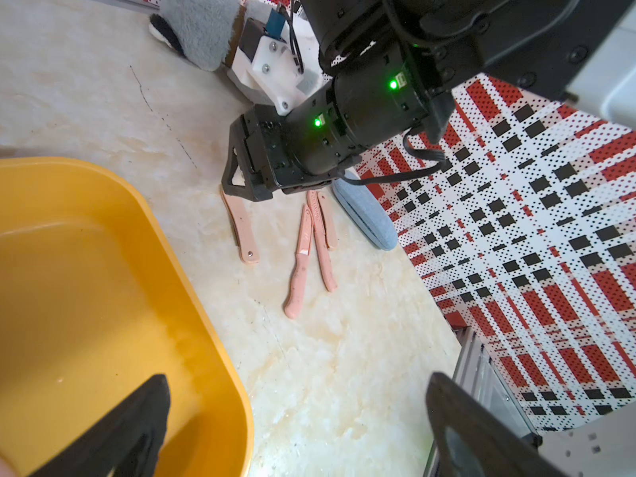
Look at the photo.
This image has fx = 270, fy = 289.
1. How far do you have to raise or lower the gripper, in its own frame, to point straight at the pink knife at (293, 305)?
down: 4.9 inches
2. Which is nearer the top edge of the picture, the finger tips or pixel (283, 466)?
the finger tips
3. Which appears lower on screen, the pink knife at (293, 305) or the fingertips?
the fingertips
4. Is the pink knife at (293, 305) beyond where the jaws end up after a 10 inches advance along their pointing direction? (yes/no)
no
